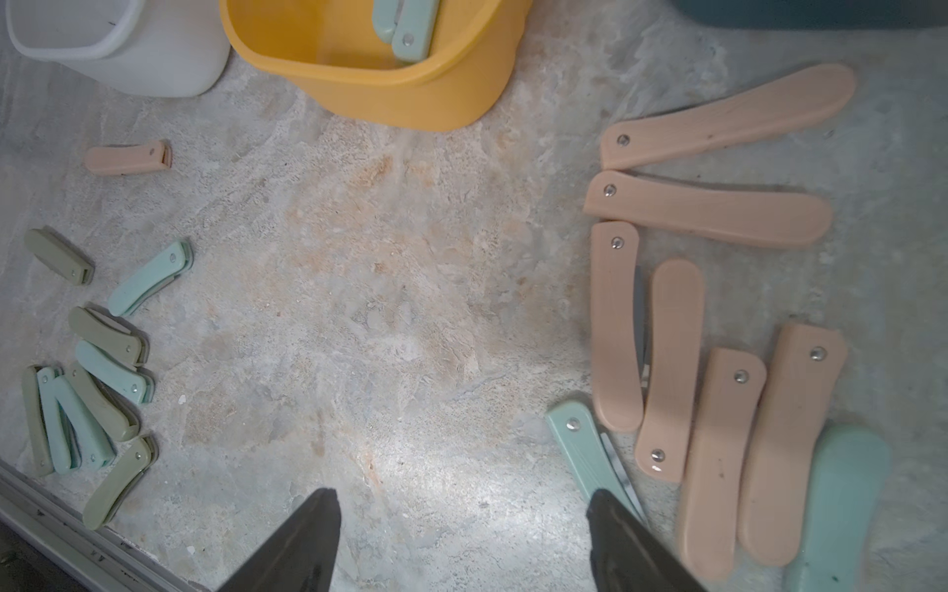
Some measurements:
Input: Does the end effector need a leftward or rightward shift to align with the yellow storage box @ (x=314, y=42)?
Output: left
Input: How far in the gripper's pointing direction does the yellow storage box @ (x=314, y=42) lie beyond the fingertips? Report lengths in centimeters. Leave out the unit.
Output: 22.6
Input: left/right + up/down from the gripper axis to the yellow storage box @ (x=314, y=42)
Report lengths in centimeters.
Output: 10.6 to the left / 14.2 up
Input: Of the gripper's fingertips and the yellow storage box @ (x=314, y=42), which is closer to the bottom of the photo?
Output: the gripper's fingertips
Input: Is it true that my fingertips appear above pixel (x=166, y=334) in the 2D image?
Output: no
